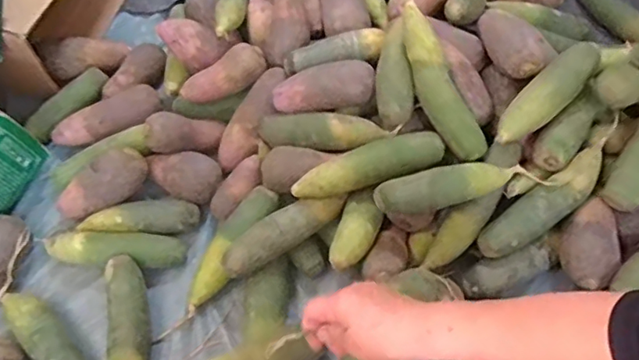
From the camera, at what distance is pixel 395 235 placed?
0.766 meters

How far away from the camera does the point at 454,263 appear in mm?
769

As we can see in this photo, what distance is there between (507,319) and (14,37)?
32.05 inches

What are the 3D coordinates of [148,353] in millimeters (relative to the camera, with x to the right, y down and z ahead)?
(-234, 237, 762)

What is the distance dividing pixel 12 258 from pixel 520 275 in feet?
2.372

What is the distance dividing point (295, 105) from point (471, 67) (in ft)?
0.879

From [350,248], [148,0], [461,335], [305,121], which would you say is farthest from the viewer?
[148,0]

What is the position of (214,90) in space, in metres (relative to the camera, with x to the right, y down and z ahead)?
(-0.165, -0.140, 0.859)

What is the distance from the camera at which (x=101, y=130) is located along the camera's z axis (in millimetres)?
894

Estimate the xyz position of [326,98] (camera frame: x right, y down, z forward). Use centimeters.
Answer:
(1.1, -12.0, 79.5)

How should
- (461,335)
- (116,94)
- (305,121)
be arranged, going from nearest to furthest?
(461,335) → (305,121) → (116,94)

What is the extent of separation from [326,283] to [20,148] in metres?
0.505

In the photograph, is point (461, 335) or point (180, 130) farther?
point (180, 130)

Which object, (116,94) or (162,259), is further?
(116,94)

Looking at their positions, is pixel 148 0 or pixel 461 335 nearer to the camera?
pixel 461 335

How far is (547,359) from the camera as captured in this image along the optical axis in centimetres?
38.8

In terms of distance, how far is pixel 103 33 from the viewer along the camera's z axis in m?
1.074

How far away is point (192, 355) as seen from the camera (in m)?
0.757

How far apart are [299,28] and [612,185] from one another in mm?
527

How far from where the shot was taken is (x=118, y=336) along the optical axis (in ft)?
2.386

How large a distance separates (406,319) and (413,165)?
0.346 metres

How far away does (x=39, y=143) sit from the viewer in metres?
0.881

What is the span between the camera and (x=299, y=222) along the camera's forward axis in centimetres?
75.7
